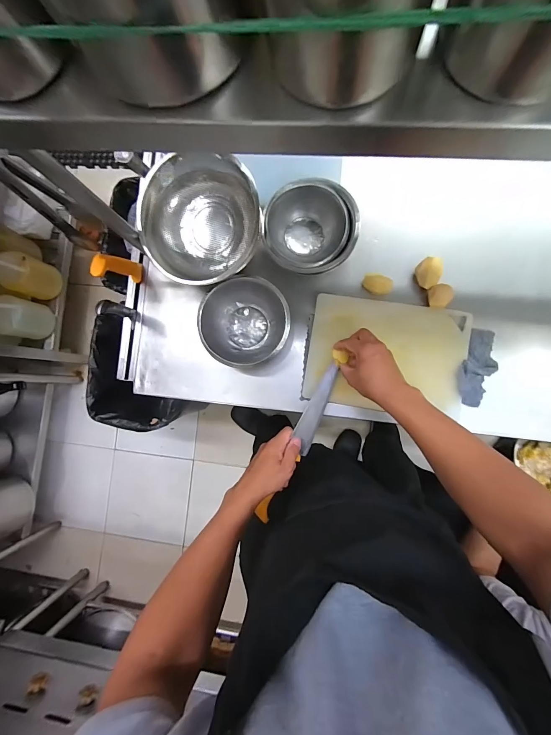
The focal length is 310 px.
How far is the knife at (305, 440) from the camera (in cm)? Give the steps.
Edges: (337, 363), (262, 522)
Physical span parallel to the image plane ≈ 33.2 cm
Span in pixels = √((337 − 262)² + (522 − 363)²) = 176 px
Distance = focal length × physical span / span in pixels = 310 × 33.2 / 176 = 58.5 cm
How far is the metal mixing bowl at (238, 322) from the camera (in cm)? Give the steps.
Edges: (197, 322), (290, 322)
Physical span parallel to the image plane ≈ 18.1 cm
Span in pixels = 290 − 197 = 93 px
Distance = focal length × physical span / span in pixels = 310 × 18.1 / 93 = 60.3 cm
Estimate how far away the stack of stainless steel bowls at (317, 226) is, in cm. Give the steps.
Edges: (263, 226), (359, 226)
Physical span parallel to the image plane ≈ 18.2 cm
Span in pixels = 359 − 263 = 96 px
Distance = focal length × physical span / span in pixels = 310 × 18.2 / 96 = 58.8 cm
